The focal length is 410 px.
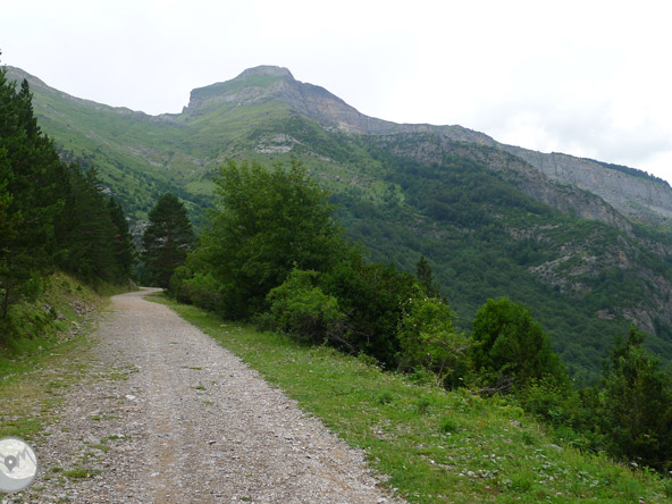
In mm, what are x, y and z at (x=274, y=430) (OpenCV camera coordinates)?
(-1456, 4220, 9589)

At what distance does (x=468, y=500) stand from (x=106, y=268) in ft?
193

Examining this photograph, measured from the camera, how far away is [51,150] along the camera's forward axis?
32423 millimetres

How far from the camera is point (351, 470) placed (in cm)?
755

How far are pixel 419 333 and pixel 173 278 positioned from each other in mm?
47351

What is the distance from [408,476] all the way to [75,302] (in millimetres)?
33965

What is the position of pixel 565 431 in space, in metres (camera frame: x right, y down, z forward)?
(6.60, 5.17, 11.52)

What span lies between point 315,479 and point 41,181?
30.4 m

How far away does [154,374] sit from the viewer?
49.0 ft

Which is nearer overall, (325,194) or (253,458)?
(253,458)

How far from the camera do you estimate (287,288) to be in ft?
85.7

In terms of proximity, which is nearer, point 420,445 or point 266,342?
point 420,445

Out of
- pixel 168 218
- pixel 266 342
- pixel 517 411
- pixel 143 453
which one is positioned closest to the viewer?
pixel 143 453

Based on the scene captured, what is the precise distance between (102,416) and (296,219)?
73.5 ft

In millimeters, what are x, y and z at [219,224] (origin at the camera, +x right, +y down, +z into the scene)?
(-9641, -2307, 33796)

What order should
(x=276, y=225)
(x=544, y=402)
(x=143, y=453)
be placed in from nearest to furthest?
(x=143, y=453) → (x=544, y=402) → (x=276, y=225)

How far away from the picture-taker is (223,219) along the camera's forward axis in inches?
1327

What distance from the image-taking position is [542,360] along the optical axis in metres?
26.9

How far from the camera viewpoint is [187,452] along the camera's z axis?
7989 mm

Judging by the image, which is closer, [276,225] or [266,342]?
[266,342]

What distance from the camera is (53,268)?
1169 inches

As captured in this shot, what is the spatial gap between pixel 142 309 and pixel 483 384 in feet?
106

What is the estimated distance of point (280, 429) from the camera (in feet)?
31.8
